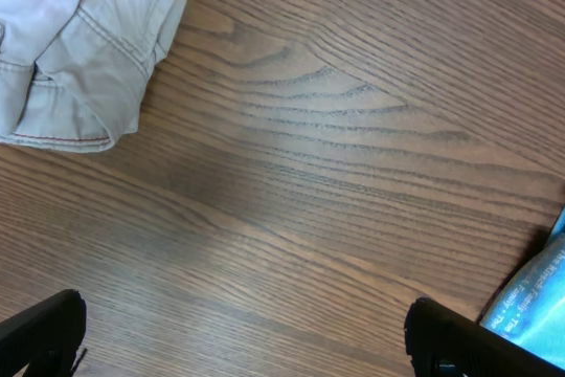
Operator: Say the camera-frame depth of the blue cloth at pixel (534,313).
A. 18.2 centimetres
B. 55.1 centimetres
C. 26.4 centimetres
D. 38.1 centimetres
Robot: C
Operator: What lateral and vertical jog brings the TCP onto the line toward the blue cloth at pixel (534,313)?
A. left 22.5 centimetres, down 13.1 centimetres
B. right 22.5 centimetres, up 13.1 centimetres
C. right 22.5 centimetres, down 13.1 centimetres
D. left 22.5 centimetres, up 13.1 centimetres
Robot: C
